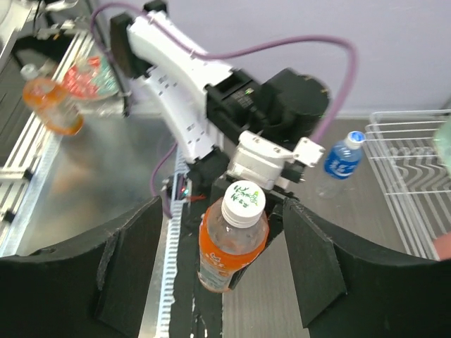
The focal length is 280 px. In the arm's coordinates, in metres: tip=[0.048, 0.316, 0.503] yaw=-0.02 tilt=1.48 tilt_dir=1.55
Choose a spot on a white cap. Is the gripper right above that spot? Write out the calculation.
White cap: pixel (244, 200)
Where the gripper would land: (220, 253)
Error right in the image: about 0.016 m
Error up in the image: about 0.021 m
Image right, in the arm's axes = (cos(yaw), sin(yaw)) = (cos(-0.02), sin(-0.02)) = (1.000, -0.020)
Image up, in the arm's axes = (-sin(yaw), cos(yaw)) = (0.020, 1.000)
Move = error right * image right + error up * image up = 0.016 * (1.000, -0.020) + 0.021 * (0.020, 1.000) = (0.016, 0.021) m
Target = tip + move = (0.048, 0.316) + (0.016, 0.021) = (0.064, 0.337) m
Distance to move = sqrt(0.016^2 + 0.021^2) = 0.026 m
Lined up (within 0.02 m)? 0.026 >= 0.02, so no
